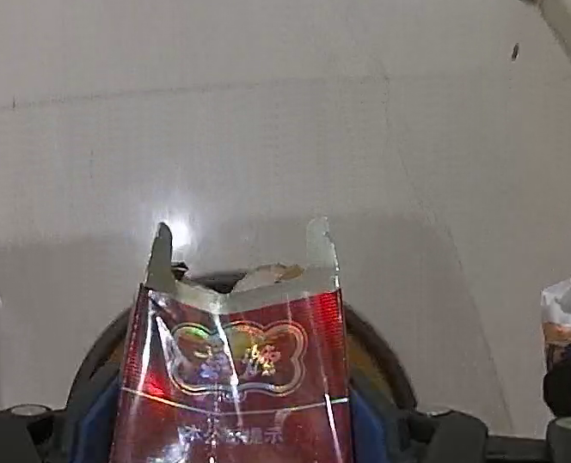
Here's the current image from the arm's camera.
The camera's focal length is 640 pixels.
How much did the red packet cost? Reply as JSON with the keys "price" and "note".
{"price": null, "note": "The photo can't show what the packet cost."}

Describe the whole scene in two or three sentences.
A shiny red packet with a torn, open top is at the bottom of the view, between dark gripper parts, with a round dark-rimmed object behind it. The surface beyond is pale grey and glossy, with faint lines and a bright light reflection. Part of another small item shows at the right edge.

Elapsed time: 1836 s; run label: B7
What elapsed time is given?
1836 s

Please verify whether the lens is less than 0.24 meters from the torn red cigarette pack at (228, 406). True or false?
True.

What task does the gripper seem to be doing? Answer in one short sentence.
It seems to be picking up or moving a torn, empty-looking red packet.

